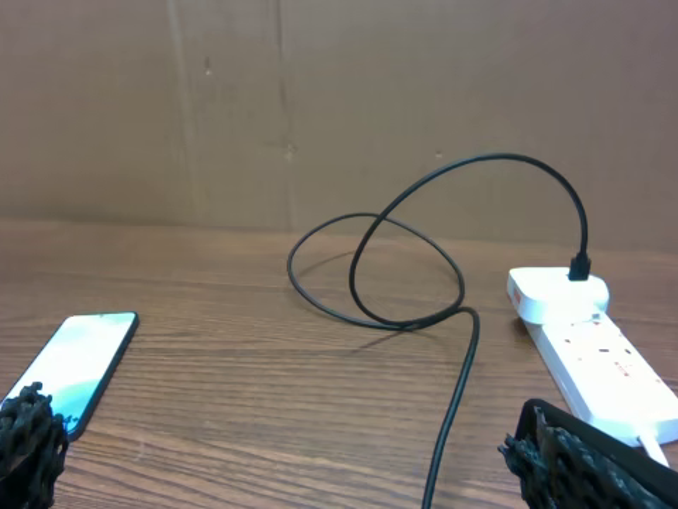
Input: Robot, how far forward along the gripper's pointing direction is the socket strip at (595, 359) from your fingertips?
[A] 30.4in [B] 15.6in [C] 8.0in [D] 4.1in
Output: C
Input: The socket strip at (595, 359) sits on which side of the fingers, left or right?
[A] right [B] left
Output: A
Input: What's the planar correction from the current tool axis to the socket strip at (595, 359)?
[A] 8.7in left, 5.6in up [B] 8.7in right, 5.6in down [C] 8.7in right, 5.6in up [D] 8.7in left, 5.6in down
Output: B
